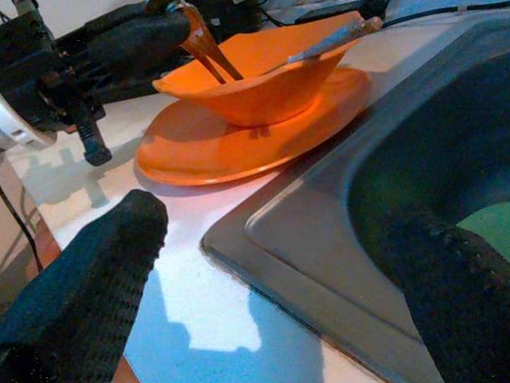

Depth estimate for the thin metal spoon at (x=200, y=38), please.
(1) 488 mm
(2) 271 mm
2
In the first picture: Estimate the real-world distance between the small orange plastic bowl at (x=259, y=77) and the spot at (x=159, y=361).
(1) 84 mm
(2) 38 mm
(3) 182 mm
3
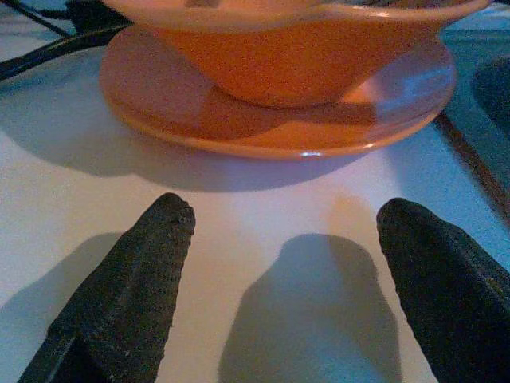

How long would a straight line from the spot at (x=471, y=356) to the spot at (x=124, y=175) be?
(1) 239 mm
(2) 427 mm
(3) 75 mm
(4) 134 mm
4
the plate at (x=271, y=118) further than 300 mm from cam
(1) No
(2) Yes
1
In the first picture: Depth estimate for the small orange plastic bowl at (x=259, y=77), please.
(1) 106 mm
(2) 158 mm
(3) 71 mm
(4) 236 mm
4
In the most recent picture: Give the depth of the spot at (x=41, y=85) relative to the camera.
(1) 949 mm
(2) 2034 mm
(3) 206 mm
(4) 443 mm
3
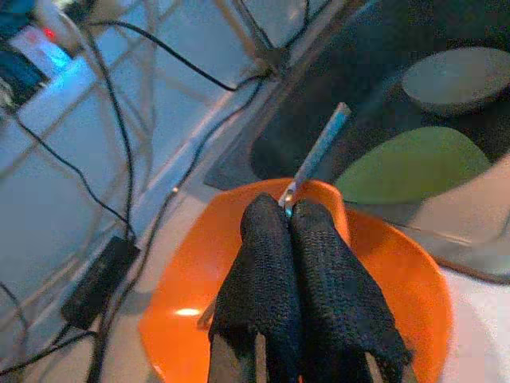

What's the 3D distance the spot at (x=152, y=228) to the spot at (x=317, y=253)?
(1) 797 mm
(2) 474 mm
2
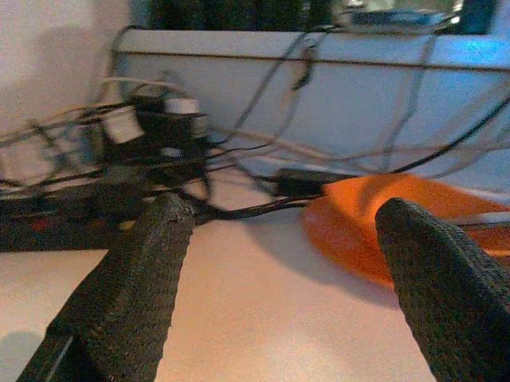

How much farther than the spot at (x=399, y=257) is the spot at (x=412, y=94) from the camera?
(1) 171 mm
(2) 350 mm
2
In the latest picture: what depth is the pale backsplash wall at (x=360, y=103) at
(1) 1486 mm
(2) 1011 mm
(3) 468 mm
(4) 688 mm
3
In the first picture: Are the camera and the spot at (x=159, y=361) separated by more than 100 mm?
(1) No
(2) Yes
2
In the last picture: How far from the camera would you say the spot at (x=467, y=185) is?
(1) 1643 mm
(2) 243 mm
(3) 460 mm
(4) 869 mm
3
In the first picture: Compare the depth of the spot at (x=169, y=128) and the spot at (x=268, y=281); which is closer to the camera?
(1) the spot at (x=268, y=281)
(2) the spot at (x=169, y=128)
1
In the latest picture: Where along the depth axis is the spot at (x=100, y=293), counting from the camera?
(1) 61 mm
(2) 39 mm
1
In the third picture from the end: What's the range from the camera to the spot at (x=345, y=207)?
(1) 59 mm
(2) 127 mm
2
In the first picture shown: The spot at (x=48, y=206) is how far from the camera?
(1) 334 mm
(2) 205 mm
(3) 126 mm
1
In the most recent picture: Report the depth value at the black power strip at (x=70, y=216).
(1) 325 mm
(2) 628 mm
1
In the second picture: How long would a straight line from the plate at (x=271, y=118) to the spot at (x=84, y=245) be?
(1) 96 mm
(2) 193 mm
1
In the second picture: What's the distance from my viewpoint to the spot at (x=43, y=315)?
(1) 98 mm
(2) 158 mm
1
